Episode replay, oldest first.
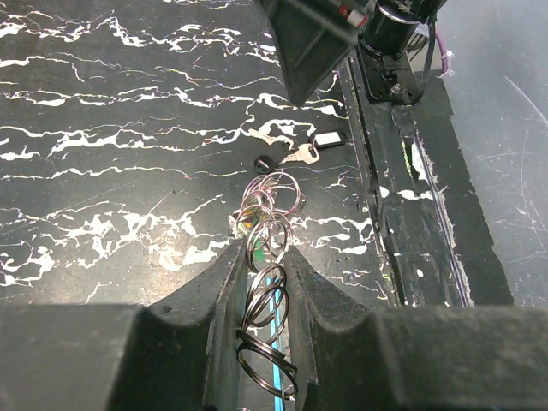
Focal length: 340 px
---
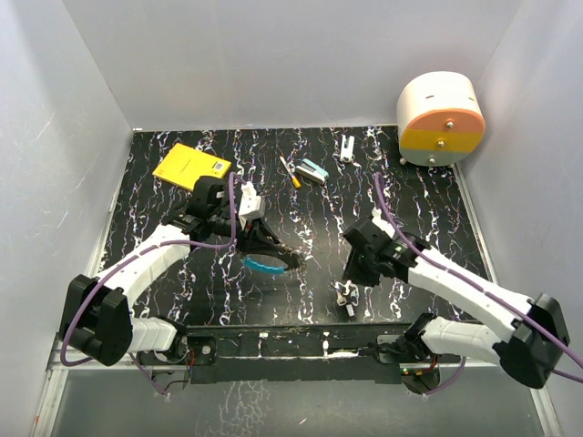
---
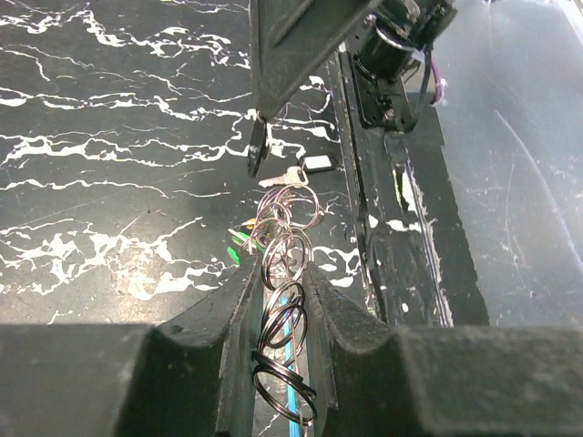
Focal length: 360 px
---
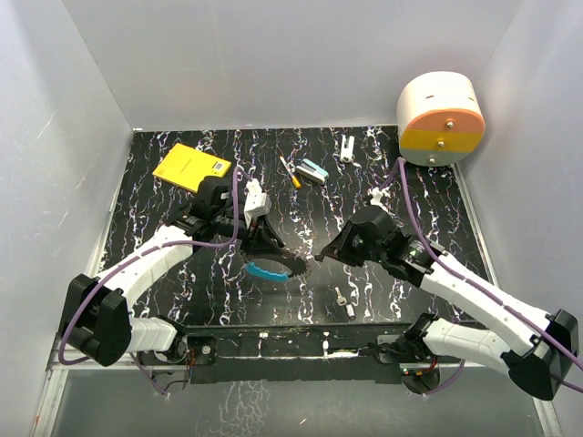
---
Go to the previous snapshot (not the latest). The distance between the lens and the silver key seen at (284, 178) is 38 cm.
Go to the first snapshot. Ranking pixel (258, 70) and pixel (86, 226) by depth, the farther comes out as pixel (258, 70).
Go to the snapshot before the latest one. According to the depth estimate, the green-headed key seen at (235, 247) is 33 cm from the camera.
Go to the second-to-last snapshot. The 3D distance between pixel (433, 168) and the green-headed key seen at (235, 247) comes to 27 cm.
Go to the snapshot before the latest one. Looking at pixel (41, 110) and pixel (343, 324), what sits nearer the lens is pixel (343, 324).
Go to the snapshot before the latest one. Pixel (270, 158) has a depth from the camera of 38 cm.
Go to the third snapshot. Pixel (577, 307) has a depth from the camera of 41 cm.
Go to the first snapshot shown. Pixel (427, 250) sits 35 cm from the camera.
